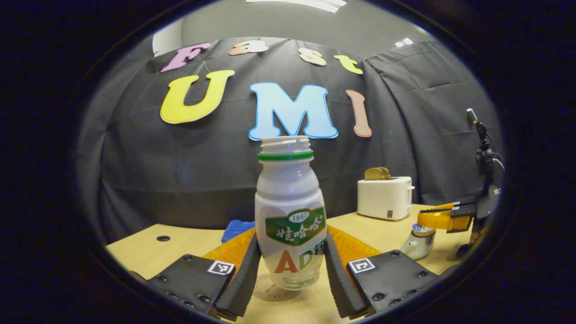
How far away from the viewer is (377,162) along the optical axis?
66.0cm

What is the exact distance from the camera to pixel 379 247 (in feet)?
0.845

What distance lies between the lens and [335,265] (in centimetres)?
6.7

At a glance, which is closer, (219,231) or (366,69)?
(219,231)

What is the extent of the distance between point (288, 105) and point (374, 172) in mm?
468

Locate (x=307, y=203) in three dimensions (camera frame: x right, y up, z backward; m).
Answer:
(0.012, -0.028, -0.089)

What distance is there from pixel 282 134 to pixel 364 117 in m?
0.490

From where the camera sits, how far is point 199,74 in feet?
1.617

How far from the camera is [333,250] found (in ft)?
0.286

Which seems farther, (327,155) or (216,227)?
(327,155)

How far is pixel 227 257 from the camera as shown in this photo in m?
0.077

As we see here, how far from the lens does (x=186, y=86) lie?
0.469 metres

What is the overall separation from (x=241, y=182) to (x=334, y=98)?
0.627 meters

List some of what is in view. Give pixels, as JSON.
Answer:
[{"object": "water bottle", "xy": [290, 216]}, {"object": "round coaster", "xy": [274, 290]}]

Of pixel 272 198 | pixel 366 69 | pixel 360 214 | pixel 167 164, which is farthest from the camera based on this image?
pixel 366 69

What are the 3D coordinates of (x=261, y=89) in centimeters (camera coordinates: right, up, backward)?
(-11.5, 37.9, -54.8)

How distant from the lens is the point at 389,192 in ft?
1.312

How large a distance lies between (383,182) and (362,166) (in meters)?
0.213
